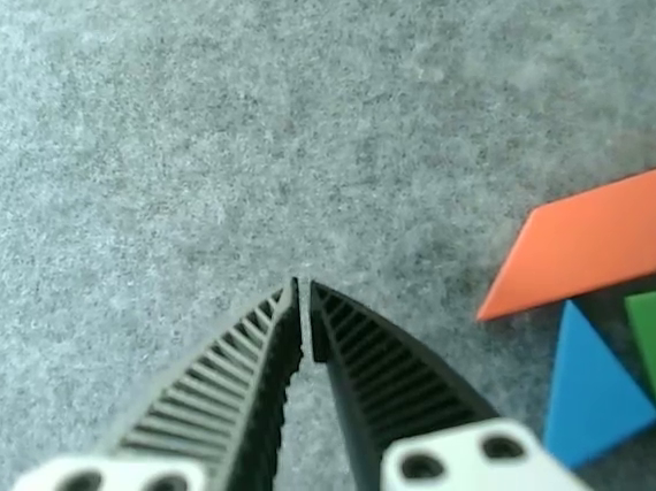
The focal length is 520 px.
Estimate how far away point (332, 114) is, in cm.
17.9
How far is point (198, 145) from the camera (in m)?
0.19
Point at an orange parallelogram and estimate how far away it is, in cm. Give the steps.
Pixel: (597, 236)
Edges: (584, 192), (613, 285)
Size in the image = sqrt((613 - 584)**2 + (285 - 192)**2) = 97 px
Real size ~ 2.5 cm
Depth = focal length * real size / size in the image = 520 * 2.5 / 97 = 13.4 cm
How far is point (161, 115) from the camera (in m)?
0.20
